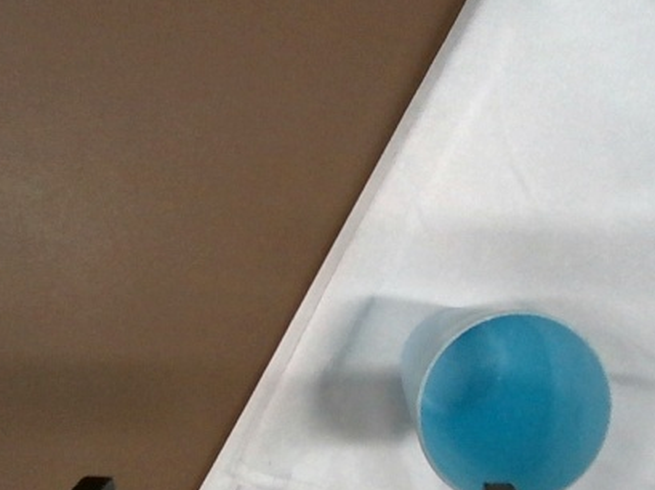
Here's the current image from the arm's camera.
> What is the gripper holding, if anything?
The gripper doesn't appear to be holding anything, though one dark tip overlaps the edge of the blue cup in the view.
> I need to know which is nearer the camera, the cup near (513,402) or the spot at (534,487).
spot at (534,487)
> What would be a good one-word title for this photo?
Cup
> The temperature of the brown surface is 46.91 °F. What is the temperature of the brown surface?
The brown surface is at 46.91 °F.
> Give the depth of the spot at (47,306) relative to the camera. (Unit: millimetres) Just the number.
298
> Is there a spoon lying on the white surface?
No, there isn't.
